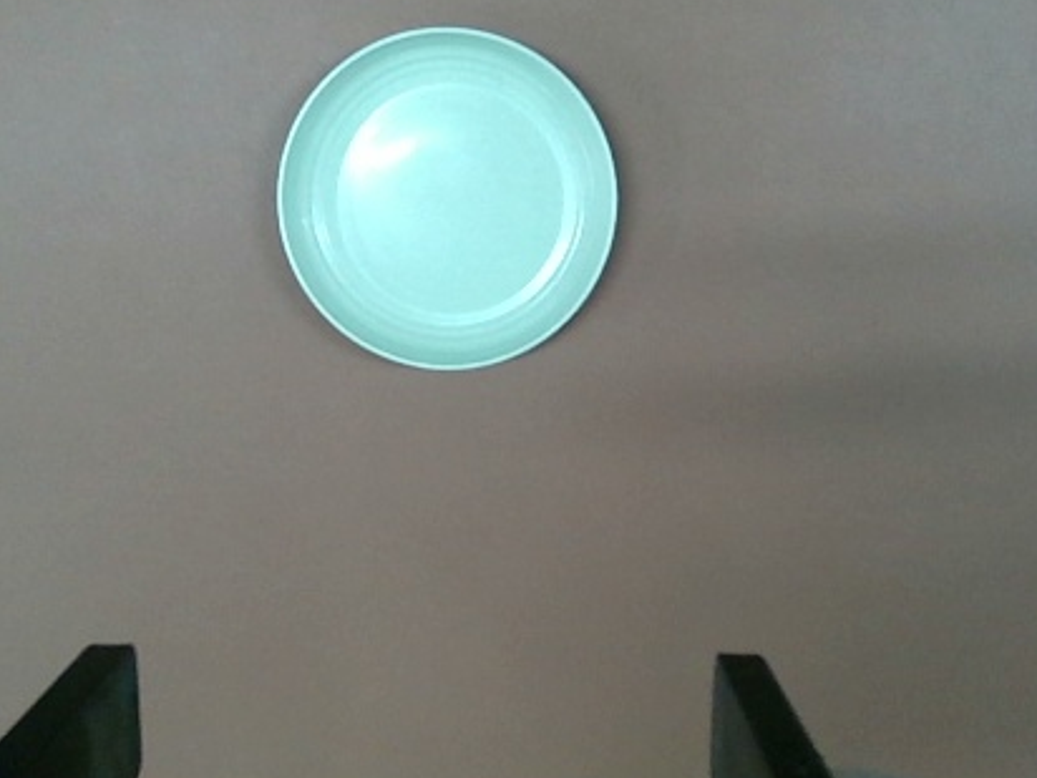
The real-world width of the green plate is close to 0.199 m.
